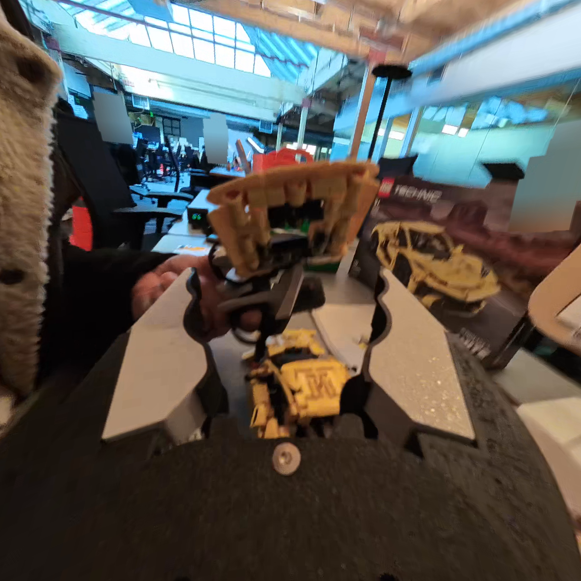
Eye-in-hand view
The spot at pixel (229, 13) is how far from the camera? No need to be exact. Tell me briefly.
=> Maybe 13 feet.
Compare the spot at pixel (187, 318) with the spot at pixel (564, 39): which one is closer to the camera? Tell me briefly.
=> The spot at pixel (187, 318) is the nearer one.
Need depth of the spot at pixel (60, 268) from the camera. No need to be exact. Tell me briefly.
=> About 1 foot from the camera.
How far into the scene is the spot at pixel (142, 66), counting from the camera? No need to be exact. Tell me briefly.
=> It's roughly 16 feet from the lens.
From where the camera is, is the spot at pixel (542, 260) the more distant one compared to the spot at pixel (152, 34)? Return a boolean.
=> false
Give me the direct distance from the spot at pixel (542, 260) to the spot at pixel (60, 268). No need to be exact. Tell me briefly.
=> About 2 feet.
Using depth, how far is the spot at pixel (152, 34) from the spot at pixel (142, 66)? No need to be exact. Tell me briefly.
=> About 2 feet apart.
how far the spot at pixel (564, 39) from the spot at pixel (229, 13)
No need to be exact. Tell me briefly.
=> Approximately 15 feet.
